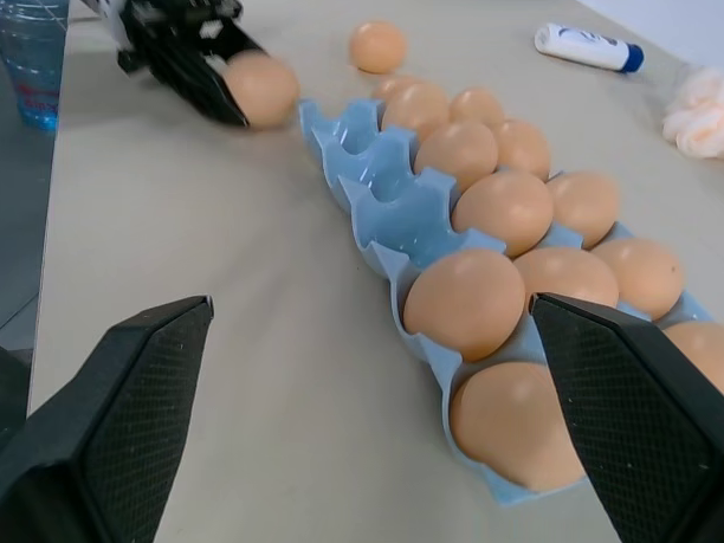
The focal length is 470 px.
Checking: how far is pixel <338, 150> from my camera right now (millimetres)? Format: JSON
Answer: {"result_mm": 248}
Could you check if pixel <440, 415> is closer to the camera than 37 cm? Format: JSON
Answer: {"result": true}
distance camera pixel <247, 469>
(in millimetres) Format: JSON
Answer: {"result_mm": 153}
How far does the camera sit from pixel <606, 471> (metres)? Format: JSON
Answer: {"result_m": 0.08}
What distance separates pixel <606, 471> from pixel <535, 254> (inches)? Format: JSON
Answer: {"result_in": 6}
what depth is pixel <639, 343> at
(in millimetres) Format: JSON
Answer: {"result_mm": 71}
